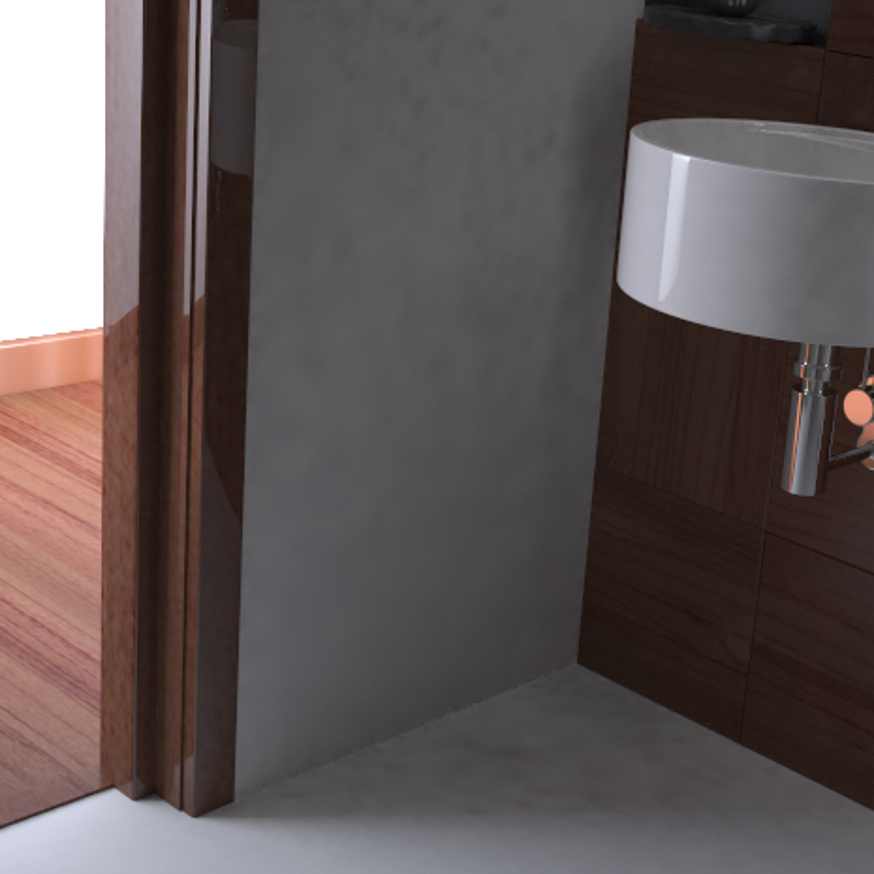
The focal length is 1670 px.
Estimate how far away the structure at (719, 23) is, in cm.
213.8
